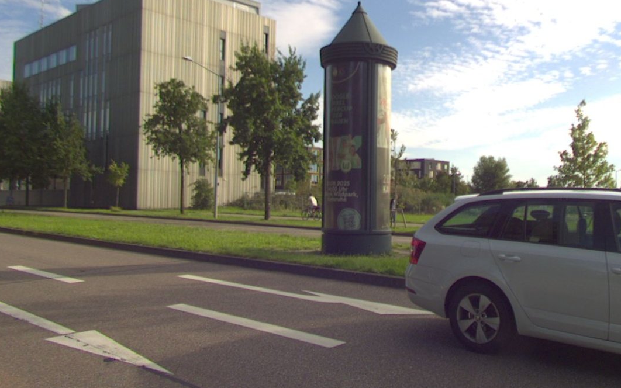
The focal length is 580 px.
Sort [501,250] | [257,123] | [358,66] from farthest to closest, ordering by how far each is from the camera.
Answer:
[257,123]
[358,66]
[501,250]

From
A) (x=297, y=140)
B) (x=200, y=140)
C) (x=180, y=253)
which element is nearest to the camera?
(x=180, y=253)

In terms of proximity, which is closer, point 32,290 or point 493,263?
point 493,263

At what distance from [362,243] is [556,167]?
44.0ft

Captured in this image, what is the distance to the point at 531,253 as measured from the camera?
15.8ft

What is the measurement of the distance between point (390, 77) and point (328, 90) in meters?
1.37

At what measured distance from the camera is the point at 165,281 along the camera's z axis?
10054 millimetres

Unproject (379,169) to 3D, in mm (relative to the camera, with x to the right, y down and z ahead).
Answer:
(1467, -502, 12138)

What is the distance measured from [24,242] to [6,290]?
32.6ft

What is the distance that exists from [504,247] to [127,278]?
23.6ft

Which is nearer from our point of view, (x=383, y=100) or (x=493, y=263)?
(x=493, y=263)

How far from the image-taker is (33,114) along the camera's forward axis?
65206 millimetres

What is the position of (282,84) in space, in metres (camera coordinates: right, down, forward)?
(-1.67, -6.72, 36.78)

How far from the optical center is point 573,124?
21556mm

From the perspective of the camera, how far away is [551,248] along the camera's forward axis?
4.73 m

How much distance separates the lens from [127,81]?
6388 cm

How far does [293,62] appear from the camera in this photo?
36502 millimetres

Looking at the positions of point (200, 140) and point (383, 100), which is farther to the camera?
point (200, 140)

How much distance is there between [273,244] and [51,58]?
76.1 meters

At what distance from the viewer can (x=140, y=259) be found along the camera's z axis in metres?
13.4

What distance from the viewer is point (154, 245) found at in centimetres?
1463

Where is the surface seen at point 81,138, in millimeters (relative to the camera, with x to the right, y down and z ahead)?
(-22282, -5379, 59407)

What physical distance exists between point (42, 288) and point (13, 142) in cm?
5792
